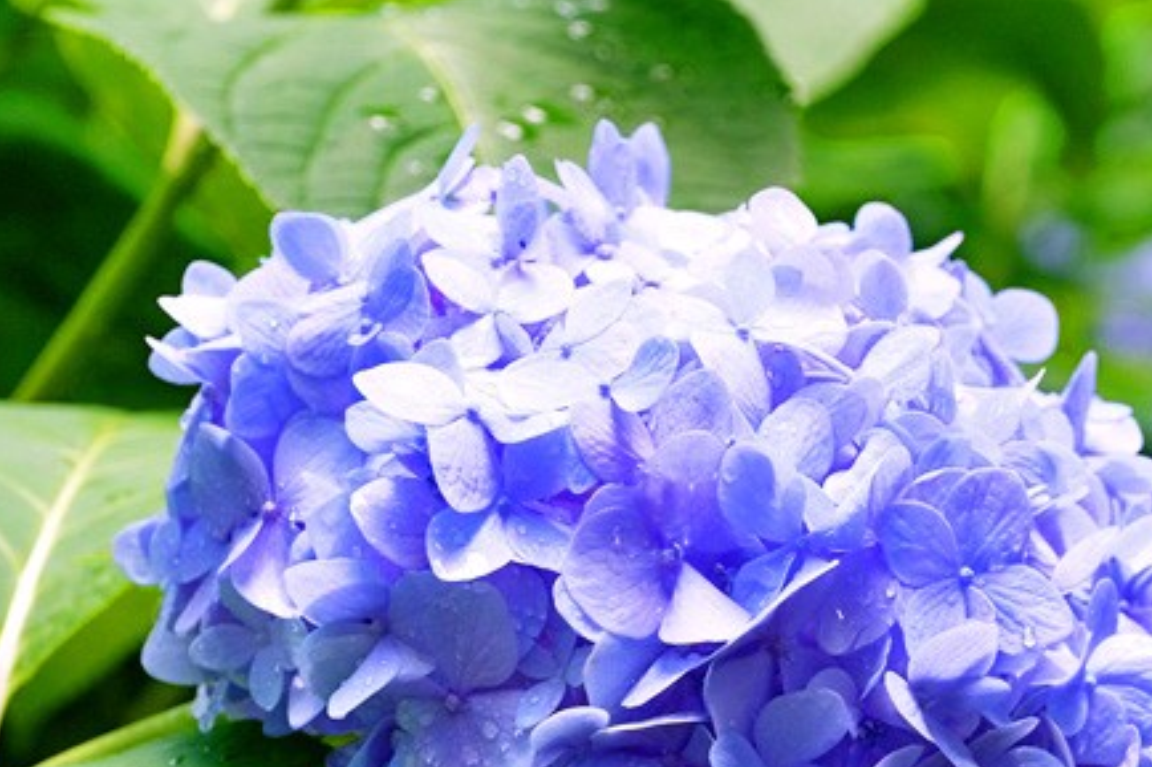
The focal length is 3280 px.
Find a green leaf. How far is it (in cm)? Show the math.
Position in the image: (476, 75)
Opposite edges: (67, 22), (779, 86)
Apparent size = sqrt((779 - 67)^2 + (86 - 22)^2) = 715 px
Real size: about 12.0 cm
Distance from the camera = focal length * real size / apparent size = 3280 * 12.0 / 715 = 55.0 cm
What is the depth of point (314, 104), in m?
0.531
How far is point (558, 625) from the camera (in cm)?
45.1
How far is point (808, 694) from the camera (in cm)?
44.4
